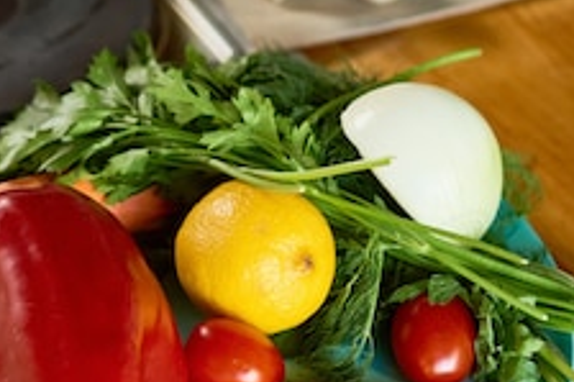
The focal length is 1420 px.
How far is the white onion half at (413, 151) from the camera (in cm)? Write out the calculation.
Opposite edges: (375, 88), (484, 236)
Actual span ≈ 10.4 cm
Span in pixels = √((484 − 375)² + (236 − 88)²) = 184 px
Depth = focal length × actual span / span in pixels = 1420 × 10.4 / 184 = 80.3 cm
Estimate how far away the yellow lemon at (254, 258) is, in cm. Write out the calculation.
Opposite edges: (173, 258), (335, 258)
Actual span ≈ 8.8 cm
Span in pixels = 335 − 173 = 162 px
Depth = focal length × actual span / span in pixels = 1420 × 8.8 / 162 = 77.1 cm
